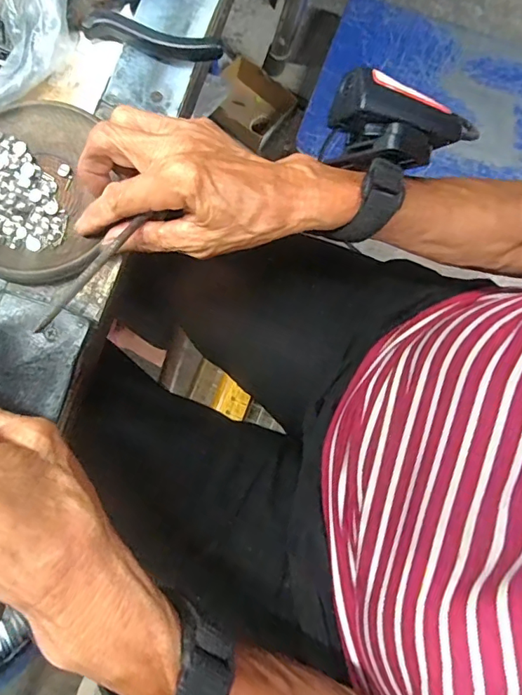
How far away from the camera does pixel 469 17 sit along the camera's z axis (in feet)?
3.919

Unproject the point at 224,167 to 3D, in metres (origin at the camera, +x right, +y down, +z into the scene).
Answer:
(-0.020, -0.094, 0.240)

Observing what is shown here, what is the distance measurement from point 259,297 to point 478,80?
2.878ft

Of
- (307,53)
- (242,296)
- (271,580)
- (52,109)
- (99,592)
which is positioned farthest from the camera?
(307,53)

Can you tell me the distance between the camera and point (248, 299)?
1.397 ft

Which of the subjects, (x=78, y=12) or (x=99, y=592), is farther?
(x=78, y=12)

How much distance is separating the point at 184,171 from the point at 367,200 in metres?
0.110

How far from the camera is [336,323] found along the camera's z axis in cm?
42.0

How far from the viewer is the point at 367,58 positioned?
96.5 centimetres

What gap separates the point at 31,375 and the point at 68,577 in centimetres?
11.5

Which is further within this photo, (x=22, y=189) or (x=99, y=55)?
(x=99, y=55)

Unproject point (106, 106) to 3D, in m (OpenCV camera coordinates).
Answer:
(-0.103, -0.161, 0.289)

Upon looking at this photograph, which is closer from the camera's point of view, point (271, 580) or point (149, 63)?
point (149, 63)

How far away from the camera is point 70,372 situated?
0.258 meters

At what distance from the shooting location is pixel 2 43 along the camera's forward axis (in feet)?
0.865

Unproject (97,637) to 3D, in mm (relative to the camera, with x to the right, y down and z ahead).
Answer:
(-64, 107, 188)

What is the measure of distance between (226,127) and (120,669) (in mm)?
966

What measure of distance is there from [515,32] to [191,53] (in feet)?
4.008

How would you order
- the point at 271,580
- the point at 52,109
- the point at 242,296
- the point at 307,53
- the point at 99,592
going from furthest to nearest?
the point at 307,53
the point at 242,296
the point at 271,580
the point at 52,109
the point at 99,592

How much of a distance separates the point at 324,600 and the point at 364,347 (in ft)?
0.597

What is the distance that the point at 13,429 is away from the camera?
189 mm

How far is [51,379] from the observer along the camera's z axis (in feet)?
0.836

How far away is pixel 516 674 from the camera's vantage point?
22.5 cm
